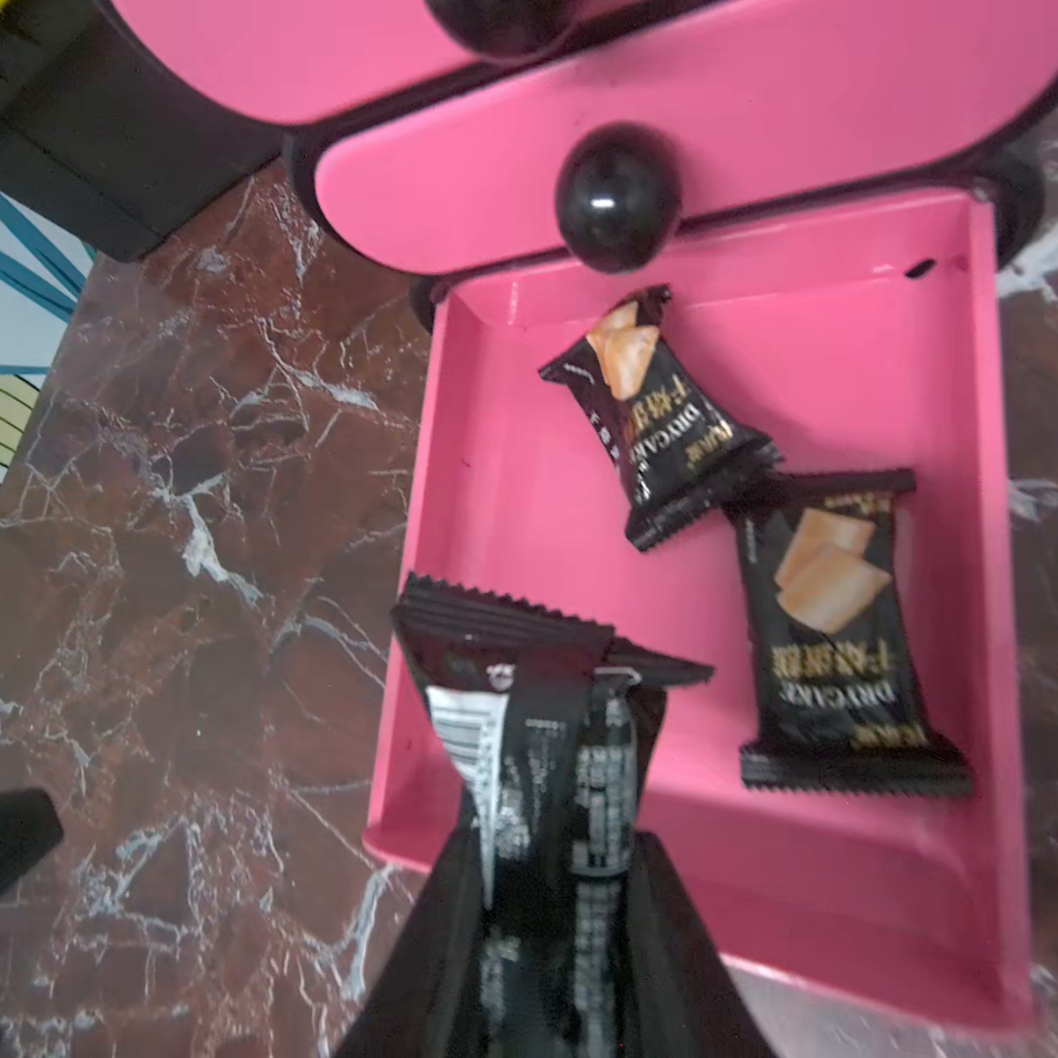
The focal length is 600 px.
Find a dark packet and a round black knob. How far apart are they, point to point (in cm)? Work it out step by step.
Dark packet: at (683, 453), depth ≈ 18.5 cm
Round black knob: at (619, 185), depth ≈ 13.1 cm
Gap across the image ≈ 5.6 cm
Depth gap = 18.5 - 13.1 = 5.4 cm
Total distance = √(gap across the image² + depth gap²) = √(5.6² + 5.4²) = 7.8 cm
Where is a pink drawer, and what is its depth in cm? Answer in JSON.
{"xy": [866, 897], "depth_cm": 15.6}
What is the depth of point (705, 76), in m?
0.12
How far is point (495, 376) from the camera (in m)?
0.24
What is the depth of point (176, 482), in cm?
33.6
